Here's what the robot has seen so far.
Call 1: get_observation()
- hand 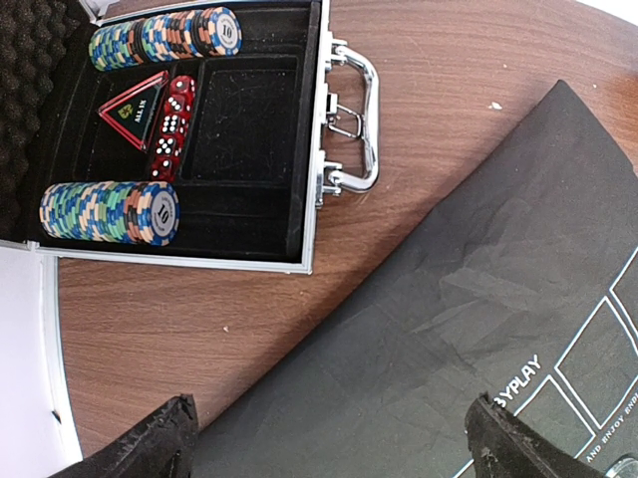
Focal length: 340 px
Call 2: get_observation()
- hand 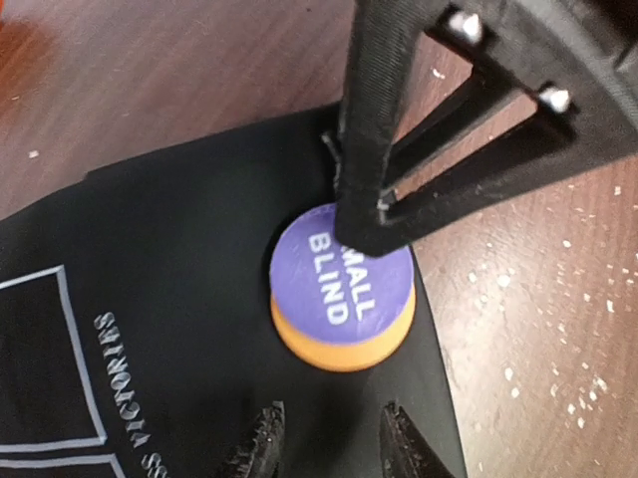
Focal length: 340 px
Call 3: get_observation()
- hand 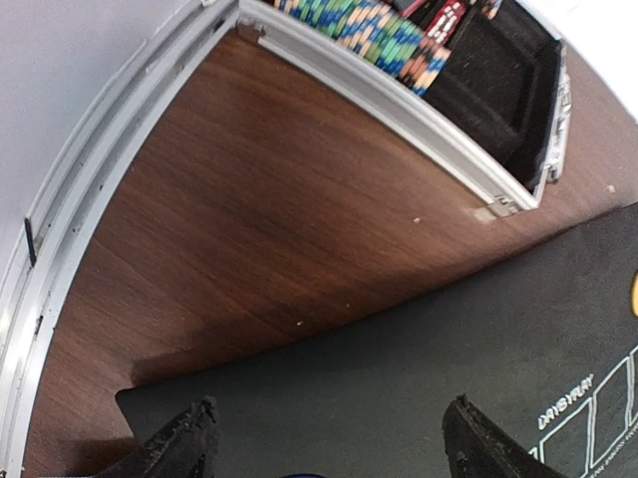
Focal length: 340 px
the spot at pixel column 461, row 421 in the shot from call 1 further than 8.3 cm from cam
Yes.
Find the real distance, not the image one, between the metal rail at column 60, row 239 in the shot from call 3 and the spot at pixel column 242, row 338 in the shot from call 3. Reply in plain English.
Approximately 11.6 cm.
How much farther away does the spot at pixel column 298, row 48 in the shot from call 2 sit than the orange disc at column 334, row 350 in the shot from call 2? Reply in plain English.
It's 3.2 cm deeper.
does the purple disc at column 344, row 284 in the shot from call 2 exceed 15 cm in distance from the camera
No.
